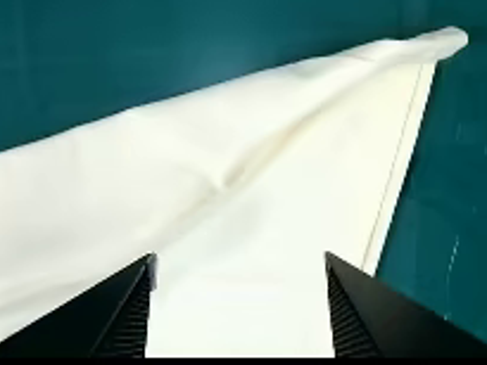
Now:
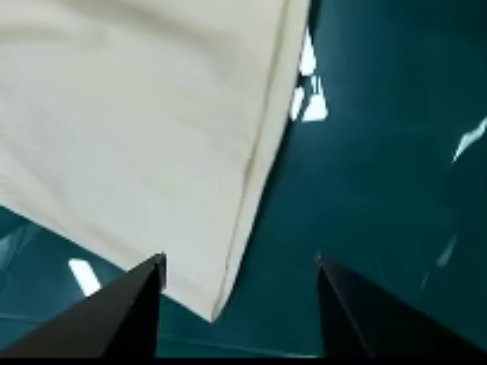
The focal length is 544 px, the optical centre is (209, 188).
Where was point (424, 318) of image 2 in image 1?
on the gripper
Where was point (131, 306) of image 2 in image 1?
on the gripper
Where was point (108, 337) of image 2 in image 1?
on the gripper
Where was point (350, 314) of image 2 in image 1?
on the gripper
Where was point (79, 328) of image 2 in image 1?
on the gripper
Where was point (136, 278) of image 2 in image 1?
on the gripper
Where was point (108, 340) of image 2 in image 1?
on the gripper
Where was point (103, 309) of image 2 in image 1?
on the gripper
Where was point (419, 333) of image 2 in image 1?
on the gripper
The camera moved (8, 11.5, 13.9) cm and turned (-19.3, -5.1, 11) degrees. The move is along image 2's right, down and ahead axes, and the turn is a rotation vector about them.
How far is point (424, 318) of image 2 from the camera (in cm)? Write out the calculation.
Match in image 1: it moves with the camera, so can't triangulate
Depth ~ 12.6 cm
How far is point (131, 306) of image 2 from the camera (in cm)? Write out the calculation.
Match in image 1: it moves with the camera, so can't triangulate
Depth ~ 13.1 cm
